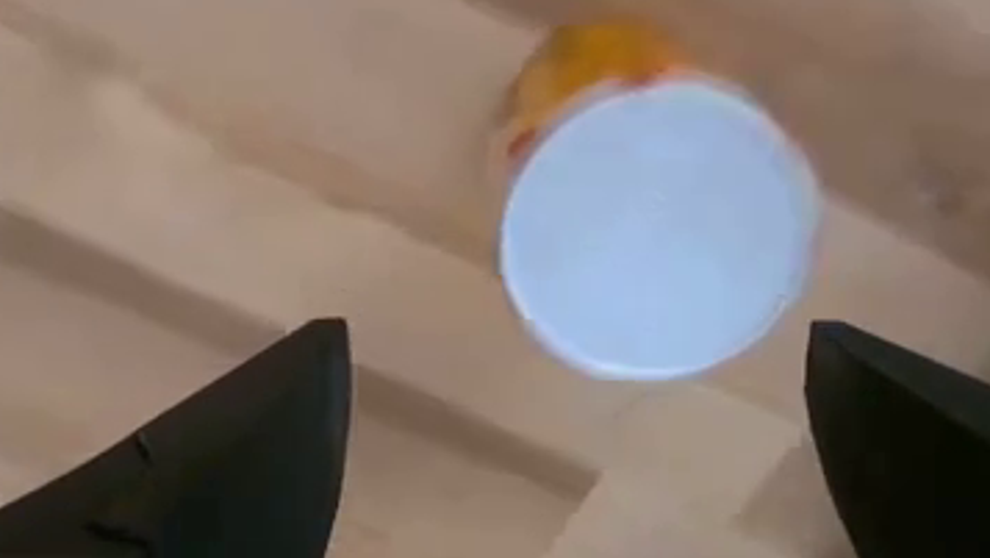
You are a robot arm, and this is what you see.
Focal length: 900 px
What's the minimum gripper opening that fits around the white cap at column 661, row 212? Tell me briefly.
Approximately 0.046 m.
